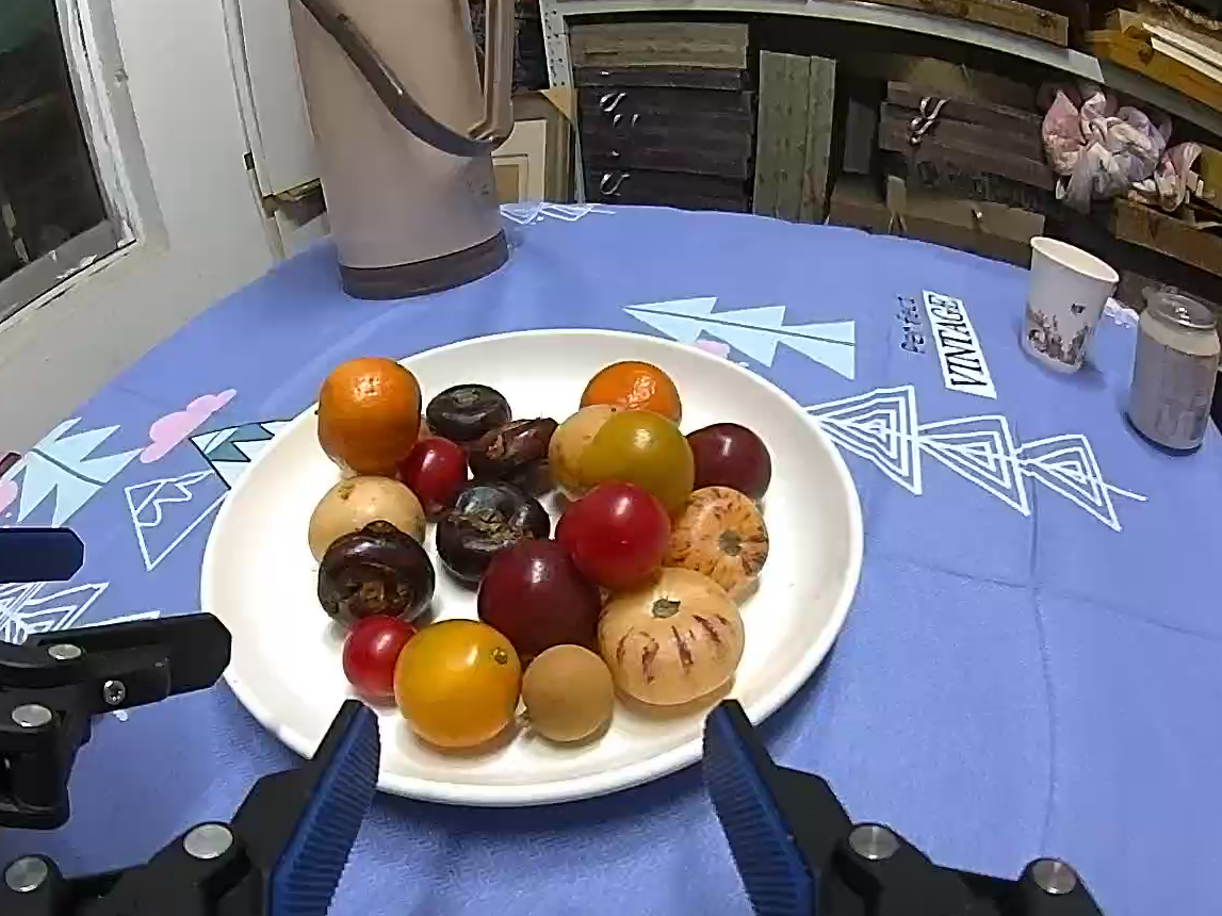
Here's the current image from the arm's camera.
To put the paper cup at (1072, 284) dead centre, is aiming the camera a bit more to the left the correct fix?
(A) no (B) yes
A
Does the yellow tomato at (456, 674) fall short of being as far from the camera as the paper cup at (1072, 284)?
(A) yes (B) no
A
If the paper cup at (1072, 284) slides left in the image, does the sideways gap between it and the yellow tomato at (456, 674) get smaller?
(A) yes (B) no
A
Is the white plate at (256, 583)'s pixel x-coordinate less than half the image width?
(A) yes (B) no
A
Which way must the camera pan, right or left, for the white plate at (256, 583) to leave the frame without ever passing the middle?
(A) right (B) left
A
